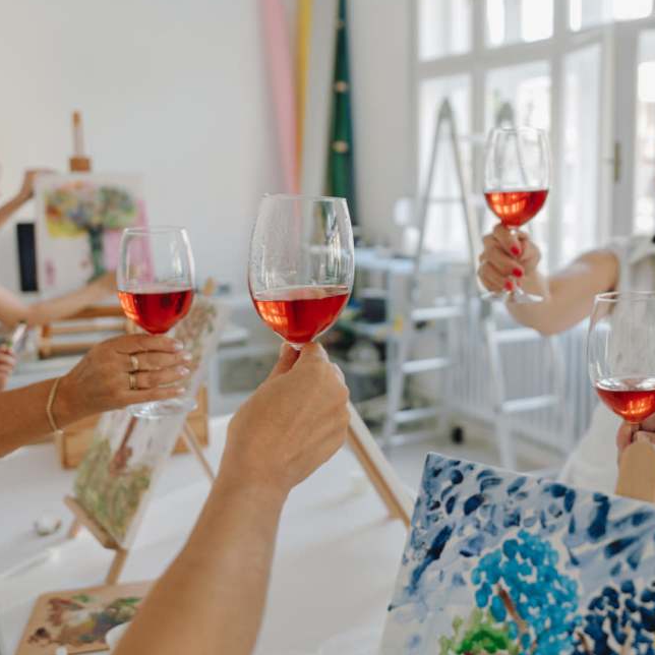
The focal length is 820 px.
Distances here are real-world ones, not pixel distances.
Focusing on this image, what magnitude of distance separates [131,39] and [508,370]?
9.64 ft

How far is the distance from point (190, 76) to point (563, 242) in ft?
8.23

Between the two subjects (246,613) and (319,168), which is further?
(319,168)

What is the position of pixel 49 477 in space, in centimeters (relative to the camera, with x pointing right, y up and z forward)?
(-70, -37, 203)

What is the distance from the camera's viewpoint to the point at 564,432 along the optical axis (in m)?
3.96

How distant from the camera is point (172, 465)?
83.4 inches

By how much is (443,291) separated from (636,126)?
148 cm

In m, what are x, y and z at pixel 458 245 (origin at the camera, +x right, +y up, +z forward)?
(0.78, 0.49, 4.93)

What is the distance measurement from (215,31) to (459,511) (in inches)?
193

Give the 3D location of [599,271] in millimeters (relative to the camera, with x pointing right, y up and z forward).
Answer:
(661, 140, 2034)

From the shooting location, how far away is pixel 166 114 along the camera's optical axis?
16.4ft

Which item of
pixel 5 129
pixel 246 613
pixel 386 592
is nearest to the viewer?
pixel 246 613

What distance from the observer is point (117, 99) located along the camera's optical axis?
4.82 meters

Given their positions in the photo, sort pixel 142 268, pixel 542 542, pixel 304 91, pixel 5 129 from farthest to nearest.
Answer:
pixel 304 91
pixel 5 129
pixel 142 268
pixel 542 542

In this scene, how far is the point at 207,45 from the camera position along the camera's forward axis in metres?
5.09

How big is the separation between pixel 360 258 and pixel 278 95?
1.34 m

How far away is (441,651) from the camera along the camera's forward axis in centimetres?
71

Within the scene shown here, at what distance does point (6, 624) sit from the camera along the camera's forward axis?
1335mm

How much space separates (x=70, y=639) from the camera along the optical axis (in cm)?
127

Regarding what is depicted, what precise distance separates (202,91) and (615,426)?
12.9ft

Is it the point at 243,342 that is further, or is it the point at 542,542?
the point at 243,342

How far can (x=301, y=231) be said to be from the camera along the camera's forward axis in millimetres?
871

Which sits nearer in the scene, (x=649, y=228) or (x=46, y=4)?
(x=649, y=228)
